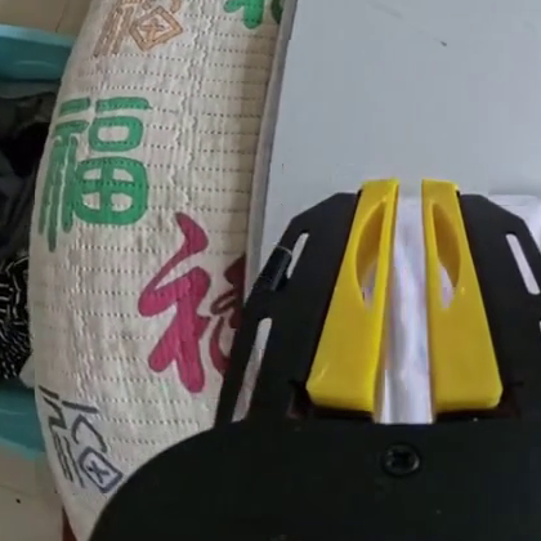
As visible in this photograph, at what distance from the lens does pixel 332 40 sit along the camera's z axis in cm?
24.2

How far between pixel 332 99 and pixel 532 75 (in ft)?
0.754

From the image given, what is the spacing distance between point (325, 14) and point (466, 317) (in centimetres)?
27.2

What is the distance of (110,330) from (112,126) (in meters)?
0.138

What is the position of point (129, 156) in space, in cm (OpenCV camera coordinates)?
(-10.4, -7.3, 24.9)

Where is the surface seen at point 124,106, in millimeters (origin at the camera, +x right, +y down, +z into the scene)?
(-116, -110, 251)

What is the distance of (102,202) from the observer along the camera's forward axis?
0.250m

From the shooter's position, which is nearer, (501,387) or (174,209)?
(501,387)

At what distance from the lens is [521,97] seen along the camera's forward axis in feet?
0.848

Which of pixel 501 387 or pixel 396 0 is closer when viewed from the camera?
pixel 501 387

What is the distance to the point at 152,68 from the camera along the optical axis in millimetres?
251

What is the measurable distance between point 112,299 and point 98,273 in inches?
0.76

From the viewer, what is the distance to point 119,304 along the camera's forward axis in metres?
0.249

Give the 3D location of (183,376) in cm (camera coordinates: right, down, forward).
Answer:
(-6.2, 7.2, 25.2)

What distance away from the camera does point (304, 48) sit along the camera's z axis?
0.240 m

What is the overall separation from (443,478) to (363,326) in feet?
0.119

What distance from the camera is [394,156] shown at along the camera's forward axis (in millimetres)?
248

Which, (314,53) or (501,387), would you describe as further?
(314,53)

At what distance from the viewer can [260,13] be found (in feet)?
0.834

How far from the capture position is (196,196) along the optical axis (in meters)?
0.253

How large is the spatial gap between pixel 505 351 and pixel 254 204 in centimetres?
20.8
